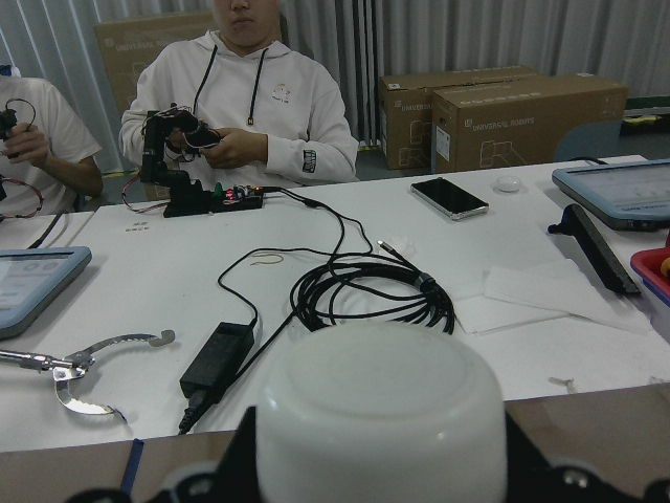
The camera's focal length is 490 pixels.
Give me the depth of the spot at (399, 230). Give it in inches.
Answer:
33.8 inches
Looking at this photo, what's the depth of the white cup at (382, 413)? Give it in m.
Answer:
0.106 meters
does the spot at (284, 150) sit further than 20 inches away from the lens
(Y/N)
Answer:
Y
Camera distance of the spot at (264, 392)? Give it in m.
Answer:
0.119 meters
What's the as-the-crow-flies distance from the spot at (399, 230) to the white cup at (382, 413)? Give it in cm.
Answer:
76.3 centimeters
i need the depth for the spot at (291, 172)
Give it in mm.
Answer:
1218 millimeters
